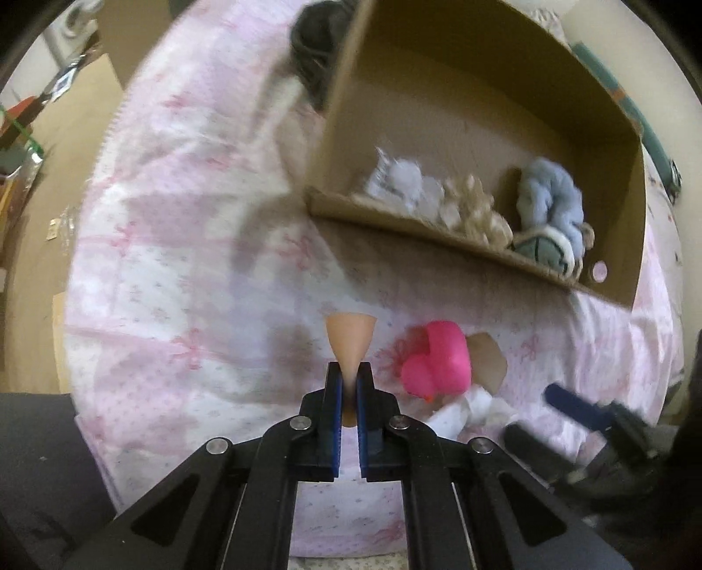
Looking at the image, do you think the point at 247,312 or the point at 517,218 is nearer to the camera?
the point at 247,312

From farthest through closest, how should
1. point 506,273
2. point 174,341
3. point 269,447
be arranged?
1. point 506,273
2. point 174,341
3. point 269,447

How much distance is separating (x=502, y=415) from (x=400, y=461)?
109mm

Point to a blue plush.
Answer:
[549,197]

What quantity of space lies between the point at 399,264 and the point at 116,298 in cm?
18.6

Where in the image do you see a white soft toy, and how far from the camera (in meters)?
[464, 409], 0.147 meters

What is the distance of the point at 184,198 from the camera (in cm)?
13.5

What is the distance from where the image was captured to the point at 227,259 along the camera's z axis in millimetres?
142

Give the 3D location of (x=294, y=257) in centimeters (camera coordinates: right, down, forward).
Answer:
(-3.1, -2.4, 15.3)

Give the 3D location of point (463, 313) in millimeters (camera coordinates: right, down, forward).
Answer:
(81, 11, 176)

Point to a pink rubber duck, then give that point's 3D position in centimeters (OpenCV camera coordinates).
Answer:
[438, 360], at (5.0, 3.4, 14.0)

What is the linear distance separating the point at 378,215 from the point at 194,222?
0.358 ft

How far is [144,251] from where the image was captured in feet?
0.436

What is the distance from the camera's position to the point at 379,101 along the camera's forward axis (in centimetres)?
16.6

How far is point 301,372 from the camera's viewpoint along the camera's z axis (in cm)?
14.8

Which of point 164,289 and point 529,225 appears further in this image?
point 529,225

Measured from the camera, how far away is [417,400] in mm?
159

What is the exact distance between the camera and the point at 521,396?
18.0 centimetres

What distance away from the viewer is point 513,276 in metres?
0.187

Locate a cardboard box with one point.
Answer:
[438, 232]

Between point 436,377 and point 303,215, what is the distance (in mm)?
125
